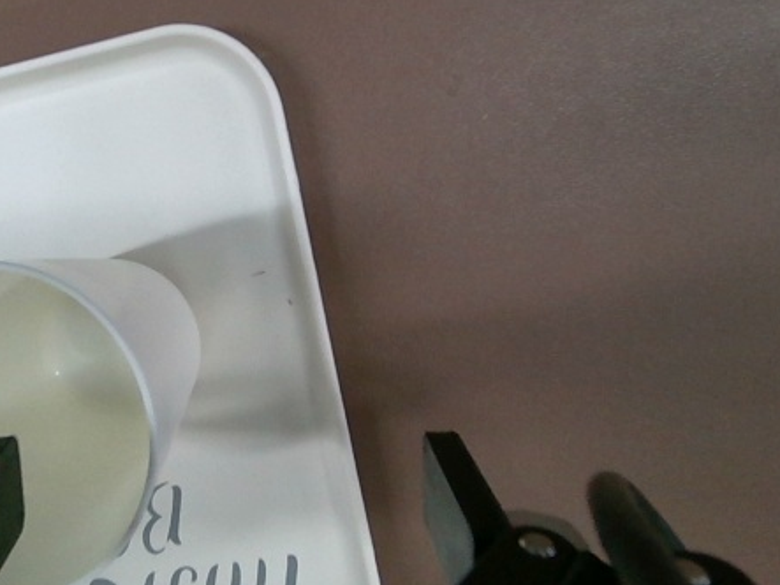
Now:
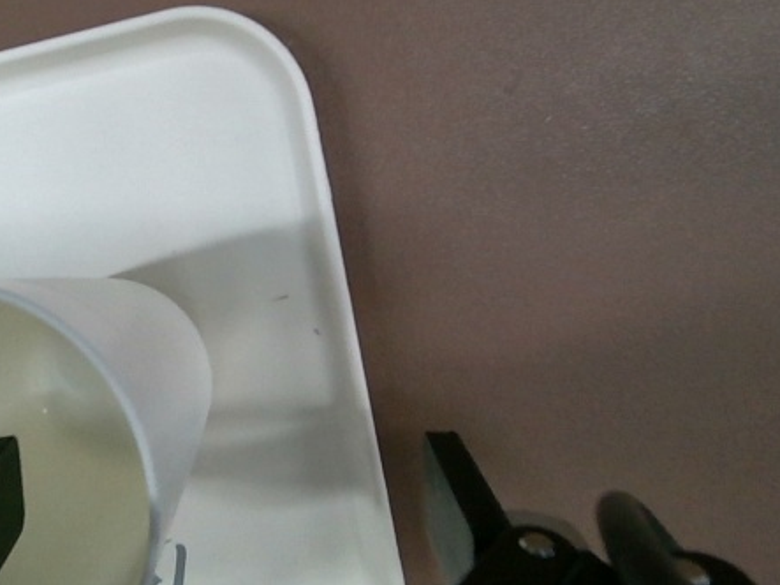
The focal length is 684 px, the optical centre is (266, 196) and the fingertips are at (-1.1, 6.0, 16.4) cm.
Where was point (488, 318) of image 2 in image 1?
[437, 289]
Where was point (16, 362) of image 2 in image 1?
[34, 331]
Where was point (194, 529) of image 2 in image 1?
[187, 472]
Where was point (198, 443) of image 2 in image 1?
[188, 395]
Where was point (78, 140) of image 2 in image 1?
[79, 140]
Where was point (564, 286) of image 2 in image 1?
[501, 260]
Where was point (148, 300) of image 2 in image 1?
[145, 276]
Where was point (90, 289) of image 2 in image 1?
[97, 267]
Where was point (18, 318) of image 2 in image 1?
[34, 293]
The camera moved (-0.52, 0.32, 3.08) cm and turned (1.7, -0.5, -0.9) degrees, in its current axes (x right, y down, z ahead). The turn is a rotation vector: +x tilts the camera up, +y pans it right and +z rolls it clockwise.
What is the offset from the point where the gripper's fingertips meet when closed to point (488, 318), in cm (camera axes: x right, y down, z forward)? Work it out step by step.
Match in image 1: (437, 289)
Lens distortion: small
Corrected for the turn = (437, 289) rotated by (-1.7, 0.5, 0.9) degrees = (442, 313)
Disparity in x = 442 - 488 = -46 px
Pixels from centre = 442 - 266 = 176 px
Depth = (focal length * move right - pixels from centre * move ahead) / disparity = (684 * (-0.52) - 176 * 3.08) / (-46) = (-355.68 - 542.08) / (-46) = -897.76 / (-46) = 19.5 cm
Right of the camera = (x - centre x) * depth / focal length = (488 - 266) * 19.5 / 684 = 6.3 cm
Down from the camera = (y - centre y) * depth / focal length = (318 - 196) * 19.5 / 684 = 3.5 cm
Offset = (right, down, depth) - fingertips = (6.3, 3.5, 19.5) - (-1.1, 6.0, 16.4) = (7.4, -2.5, 3.1) cm
Between the fingers? no
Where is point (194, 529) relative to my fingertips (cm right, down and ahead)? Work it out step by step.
Match in image 1: (187, 472)
Lens distortion: small
Corrected for the turn = (187, 472) rotated by (-1.7, 0.5, 0.9) degrees = (188, 494)
Disparity in y = 494 - 529 = -35 px
Pixels from centre = 494 - 196 = 298 px
Depth = (focal length * move down - pixels from centre * move ahead) / disparity = (684 * 0.32 - 298 * 3.08) / (-35) = (218.88 - 917.84) / (-35) = -698.96 / (-35) = 20.0 cm
Right of the camera = (x - centre x) * depth / focal length = (194 - 266) * 20.0 / 684 = -2.1 cm
Down from the camera = (y - centre y) * depth / focal length = (529 - 196) * 20.0 / 684 = 9.7 cm
Offset = (right, down, depth) - fingertips = (-2.1, 9.7, 20.0) - (-1.1, 6.0, 16.4) = (-1.0, 3.7, 3.6) cm
Between the fingers? no
